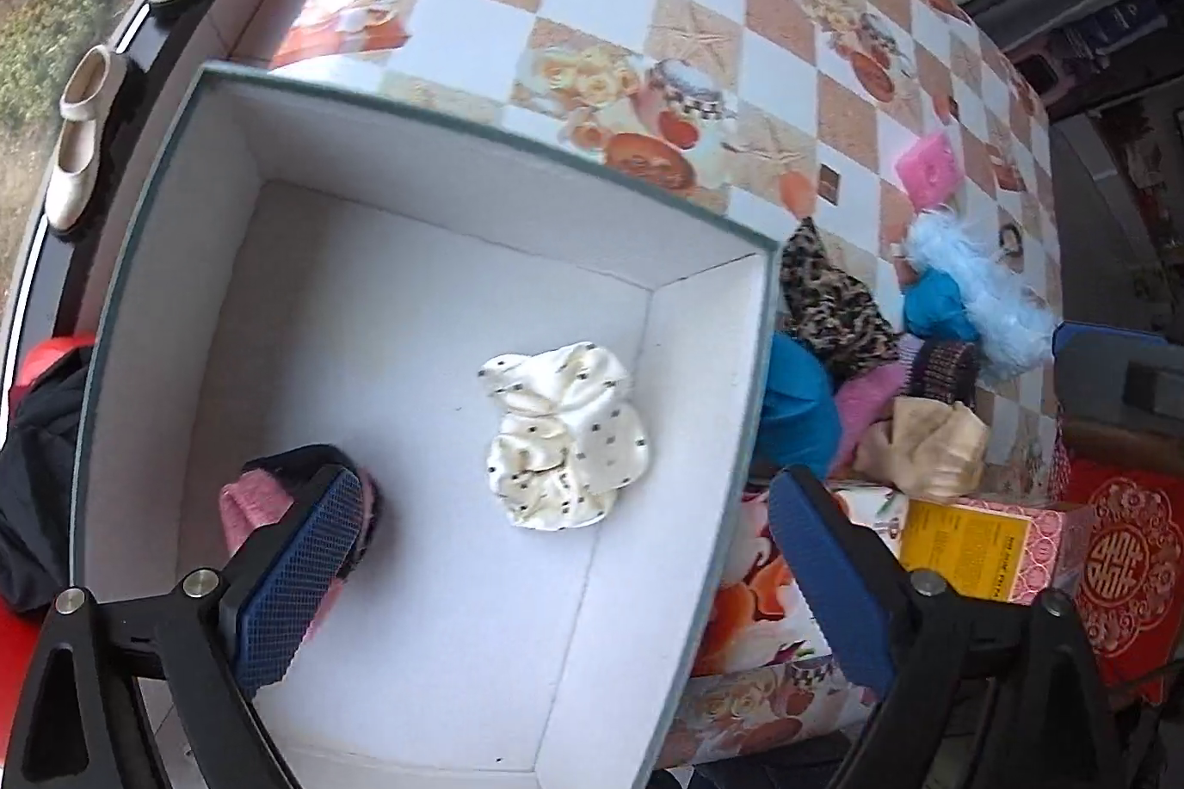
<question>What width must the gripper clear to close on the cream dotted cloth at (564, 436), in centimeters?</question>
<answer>6.5 cm</answer>
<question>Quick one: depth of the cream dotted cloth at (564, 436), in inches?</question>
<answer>8.2 in</answer>
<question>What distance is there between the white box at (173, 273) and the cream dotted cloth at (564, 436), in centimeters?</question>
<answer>16.1 cm</answer>
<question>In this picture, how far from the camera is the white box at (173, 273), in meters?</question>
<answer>0.145 m</answer>
